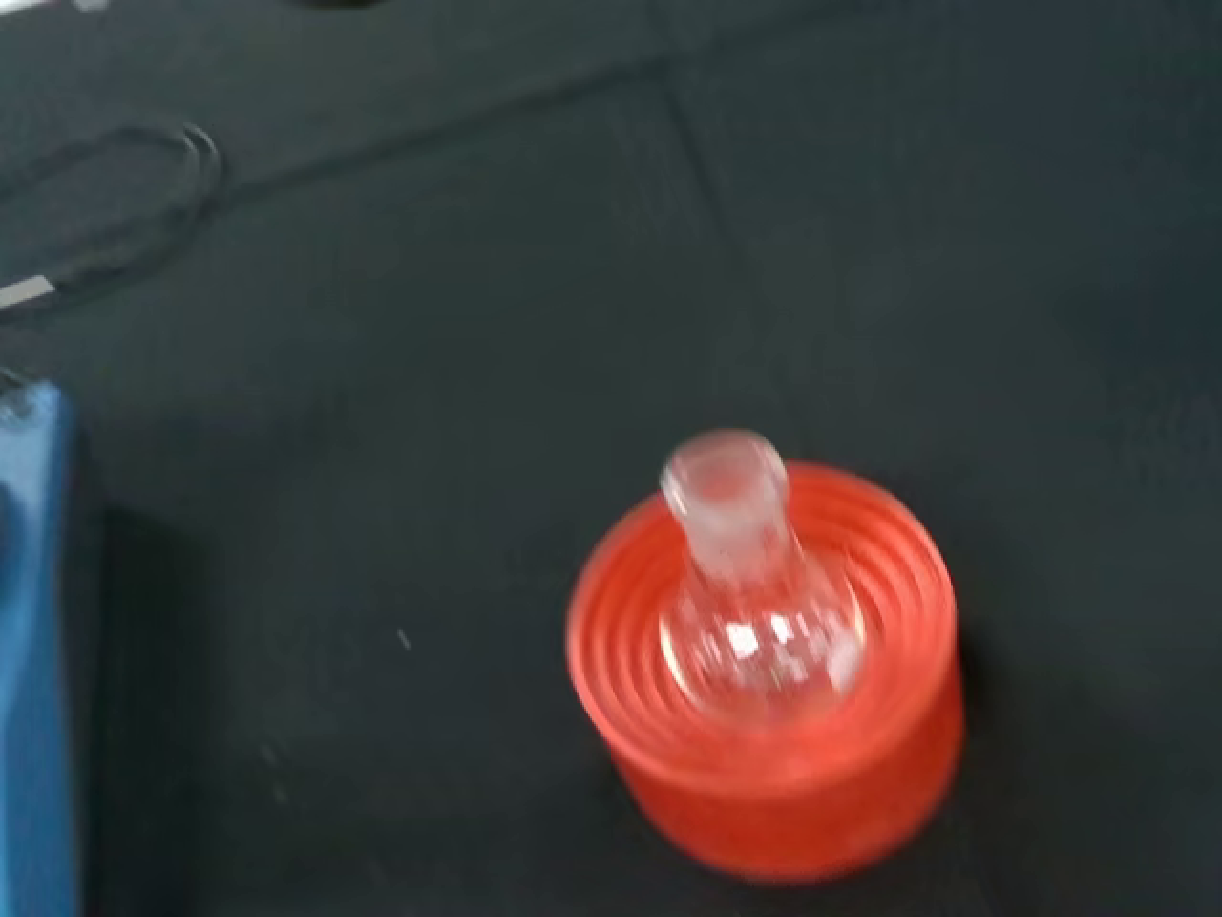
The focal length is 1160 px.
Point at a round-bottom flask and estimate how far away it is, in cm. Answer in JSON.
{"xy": [753, 595], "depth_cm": 26.6}
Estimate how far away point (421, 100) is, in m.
0.58
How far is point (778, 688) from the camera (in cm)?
27.1
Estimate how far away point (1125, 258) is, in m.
0.40
